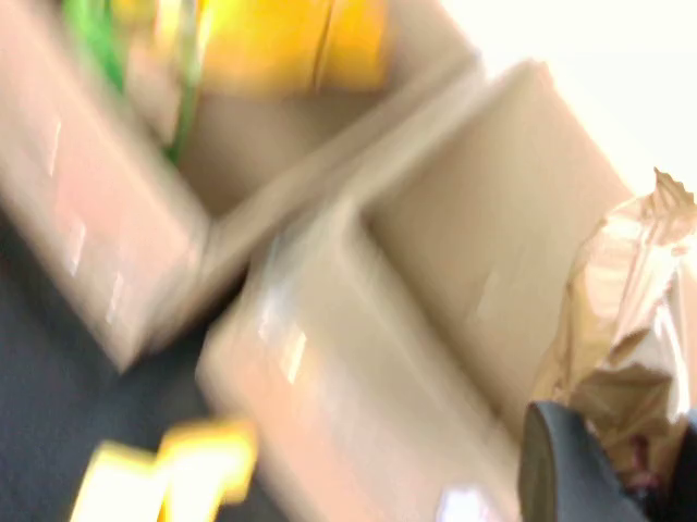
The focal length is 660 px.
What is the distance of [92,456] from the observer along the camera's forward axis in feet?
1.17

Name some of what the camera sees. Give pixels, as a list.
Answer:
- brown snack wrapper [626, 327]

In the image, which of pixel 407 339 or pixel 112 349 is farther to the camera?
pixel 112 349

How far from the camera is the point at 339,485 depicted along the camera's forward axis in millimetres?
347

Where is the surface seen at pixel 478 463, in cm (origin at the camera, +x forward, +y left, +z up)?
(25.7, -5.1, -7.3)

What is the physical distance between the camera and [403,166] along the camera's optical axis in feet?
0.95

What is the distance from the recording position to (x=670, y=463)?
0.11 meters

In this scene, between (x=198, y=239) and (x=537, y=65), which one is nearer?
(x=198, y=239)

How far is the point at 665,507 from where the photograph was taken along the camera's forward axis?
10.9cm

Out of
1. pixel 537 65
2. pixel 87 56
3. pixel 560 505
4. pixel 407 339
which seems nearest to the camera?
pixel 560 505

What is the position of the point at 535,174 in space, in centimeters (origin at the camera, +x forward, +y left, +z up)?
(39.7, -11.2, 6.0)

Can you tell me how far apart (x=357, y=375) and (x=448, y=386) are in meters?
0.04

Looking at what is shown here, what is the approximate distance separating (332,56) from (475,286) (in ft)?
0.66

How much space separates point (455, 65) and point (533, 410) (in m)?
0.32

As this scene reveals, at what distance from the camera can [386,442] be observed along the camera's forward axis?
0.29m

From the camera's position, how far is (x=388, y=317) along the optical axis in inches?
9.91

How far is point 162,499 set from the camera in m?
0.35

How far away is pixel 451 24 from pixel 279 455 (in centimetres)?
27.1
